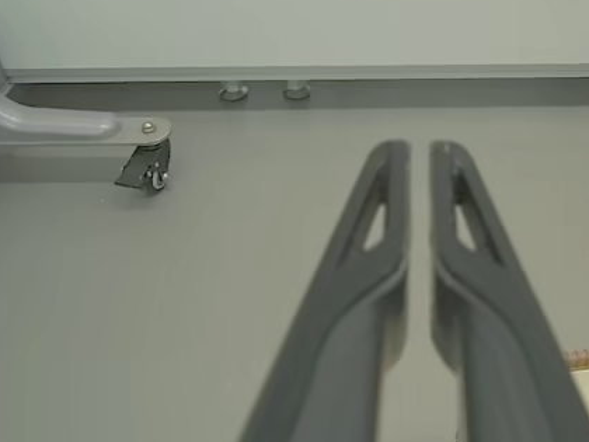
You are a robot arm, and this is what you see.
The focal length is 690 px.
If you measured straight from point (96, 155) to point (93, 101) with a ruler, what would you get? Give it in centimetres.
12.6cm

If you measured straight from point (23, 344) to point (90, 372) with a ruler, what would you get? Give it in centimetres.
8.2cm

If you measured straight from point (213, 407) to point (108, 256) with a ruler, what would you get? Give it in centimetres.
23.9cm

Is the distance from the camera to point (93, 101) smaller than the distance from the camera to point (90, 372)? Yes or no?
no

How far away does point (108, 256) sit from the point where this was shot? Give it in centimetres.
80.3cm

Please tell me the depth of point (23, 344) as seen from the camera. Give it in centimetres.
72.5cm

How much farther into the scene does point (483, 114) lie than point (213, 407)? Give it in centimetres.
28.4cm

